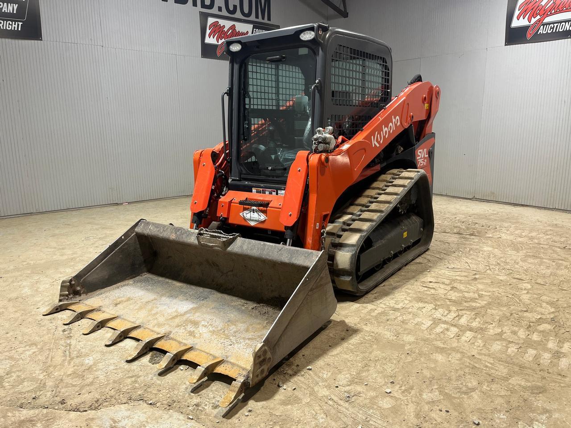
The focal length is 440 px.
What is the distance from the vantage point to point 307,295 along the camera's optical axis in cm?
284

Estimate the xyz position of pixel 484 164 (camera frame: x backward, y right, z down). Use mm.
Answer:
(-8852, 3995, -991)

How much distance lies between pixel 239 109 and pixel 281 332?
2505 mm

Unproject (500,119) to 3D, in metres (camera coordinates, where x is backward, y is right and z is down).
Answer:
(-8.48, 4.14, -1.82)

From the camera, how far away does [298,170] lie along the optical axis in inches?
142

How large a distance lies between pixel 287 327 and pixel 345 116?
88.8 inches

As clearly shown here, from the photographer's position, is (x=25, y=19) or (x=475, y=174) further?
(x=475, y=174)

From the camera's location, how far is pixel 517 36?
803 cm

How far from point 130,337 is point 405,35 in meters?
9.02

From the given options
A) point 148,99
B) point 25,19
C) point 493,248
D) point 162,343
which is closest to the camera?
point 162,343

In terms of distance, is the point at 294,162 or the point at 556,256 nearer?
the point at 294,162

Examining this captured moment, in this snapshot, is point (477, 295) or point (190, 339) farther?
point (477, 295)

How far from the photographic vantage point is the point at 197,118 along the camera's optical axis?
955 cm

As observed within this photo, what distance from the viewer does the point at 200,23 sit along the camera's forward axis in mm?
9250

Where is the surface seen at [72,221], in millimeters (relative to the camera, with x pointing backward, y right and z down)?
(-7172, -3462, 120)

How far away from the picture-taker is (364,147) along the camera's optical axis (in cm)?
411

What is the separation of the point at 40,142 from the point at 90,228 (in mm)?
2202

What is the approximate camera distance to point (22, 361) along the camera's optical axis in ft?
9.45

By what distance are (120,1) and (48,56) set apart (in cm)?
169

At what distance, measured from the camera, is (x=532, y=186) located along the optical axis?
8.23 m

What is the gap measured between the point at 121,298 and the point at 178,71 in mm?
6678

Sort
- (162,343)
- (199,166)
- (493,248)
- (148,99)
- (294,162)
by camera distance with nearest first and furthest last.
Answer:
(162,343), (294,162), (199,166), (493,248), (148,99)

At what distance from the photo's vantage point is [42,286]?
14.0 feet
